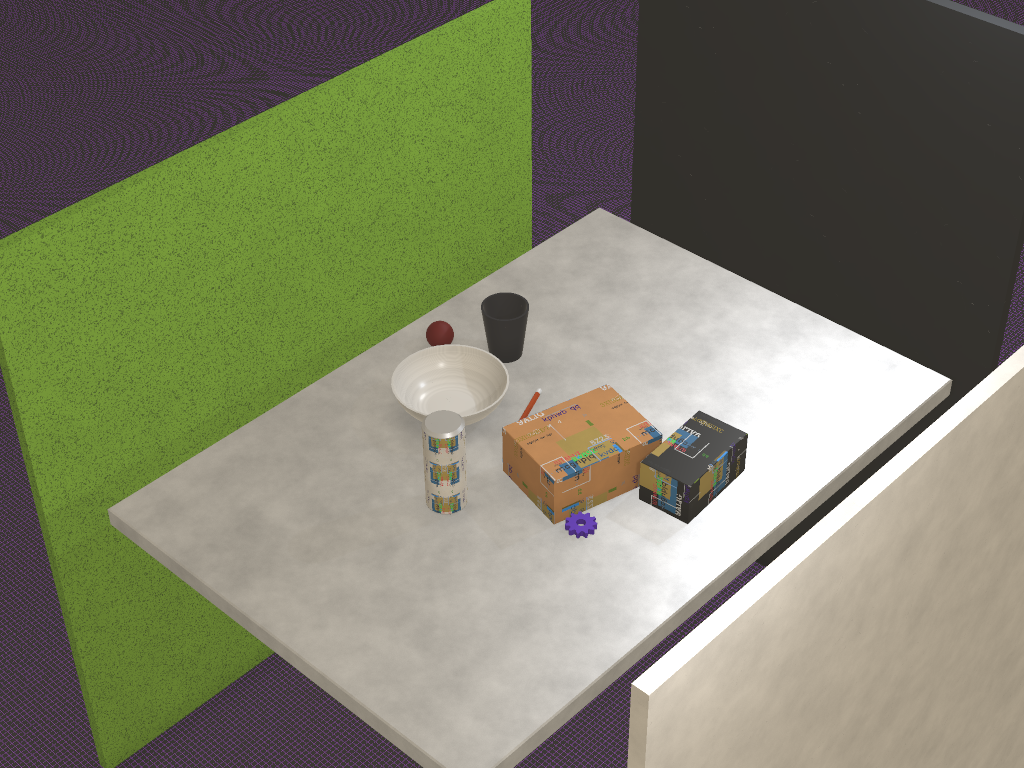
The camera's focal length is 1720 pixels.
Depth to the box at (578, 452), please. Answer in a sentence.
It's about 2.15 m away.
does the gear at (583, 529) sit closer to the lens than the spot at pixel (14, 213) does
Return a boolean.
True
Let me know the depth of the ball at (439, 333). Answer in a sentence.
It's about 2.41 m away.
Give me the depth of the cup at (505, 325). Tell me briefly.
Close to 2.36 m.
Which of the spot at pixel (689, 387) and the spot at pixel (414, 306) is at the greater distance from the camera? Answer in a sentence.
The spot at pixel (414, 306) is further.
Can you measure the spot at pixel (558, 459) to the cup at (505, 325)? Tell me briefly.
About 0.29 m, straight-line.
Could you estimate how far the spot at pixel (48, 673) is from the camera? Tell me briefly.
2.83 m.
